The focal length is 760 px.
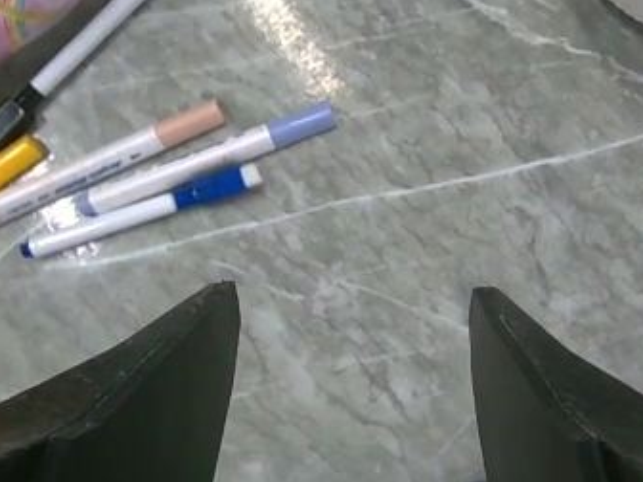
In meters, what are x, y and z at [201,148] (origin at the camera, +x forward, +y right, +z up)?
(0.354, -0.055, 0.043)

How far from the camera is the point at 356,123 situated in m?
0.355

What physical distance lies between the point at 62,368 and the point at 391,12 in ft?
0.741

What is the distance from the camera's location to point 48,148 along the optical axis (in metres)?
0.356

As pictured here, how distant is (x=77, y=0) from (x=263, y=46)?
83 mm

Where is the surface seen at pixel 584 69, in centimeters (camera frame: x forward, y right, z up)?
(35.4, 12.8, 8.3)

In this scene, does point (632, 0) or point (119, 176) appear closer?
point (632, 0)

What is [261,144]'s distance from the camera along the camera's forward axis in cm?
34.6

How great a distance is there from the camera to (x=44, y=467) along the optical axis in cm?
7.0

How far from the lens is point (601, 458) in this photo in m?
0.067

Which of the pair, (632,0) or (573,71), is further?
(573,71)

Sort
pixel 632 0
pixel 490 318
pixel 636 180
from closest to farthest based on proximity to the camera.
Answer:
1. pixel 490 318
2. pixel 632 0
3. pixel 636 180

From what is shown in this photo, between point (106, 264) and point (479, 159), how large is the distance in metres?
0.181

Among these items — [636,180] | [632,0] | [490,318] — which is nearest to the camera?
[490,318]

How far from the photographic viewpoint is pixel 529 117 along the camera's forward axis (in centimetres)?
35.4

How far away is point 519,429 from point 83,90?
30.9 centimetres

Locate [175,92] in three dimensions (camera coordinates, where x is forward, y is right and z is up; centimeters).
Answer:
(35.5, -6.8, 7.0)

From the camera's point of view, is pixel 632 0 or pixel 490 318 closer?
pixel 490 318

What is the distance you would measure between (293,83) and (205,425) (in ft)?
0.824

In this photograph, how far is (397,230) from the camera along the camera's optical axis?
0.355m

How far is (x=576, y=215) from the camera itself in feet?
1.163

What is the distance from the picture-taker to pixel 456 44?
1.163 ft

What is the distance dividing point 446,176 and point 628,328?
0.114 meters
